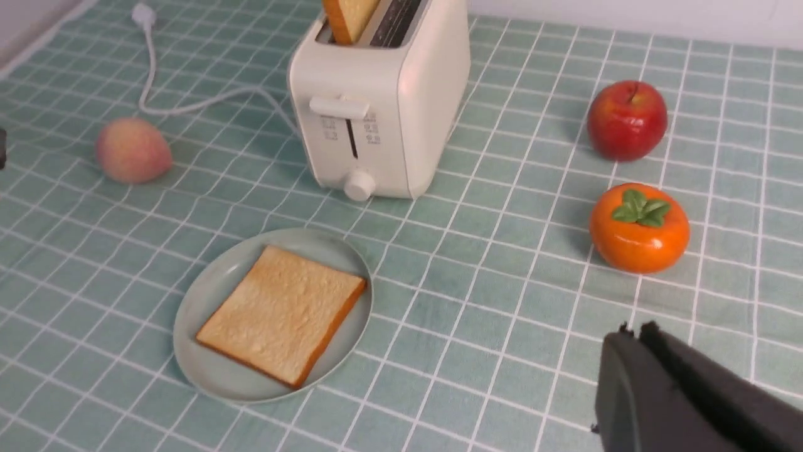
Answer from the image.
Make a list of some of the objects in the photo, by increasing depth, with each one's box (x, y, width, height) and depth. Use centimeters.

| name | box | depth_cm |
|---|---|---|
| orange persimmon | [589, 183, 101, 91] | 49.3 |
| gray plate | [173, 229, 200, 174] | 50.0 |
| white toaster | [287, 0, 184, 202] | 51.3 |
| slice of bread | [196, 245, 171, 144] | 52.0 |
| red apple | [587, 80, 80, 81] | 57.3 |
| pink peach | [96, 117, 77, 67] | 65.0 |

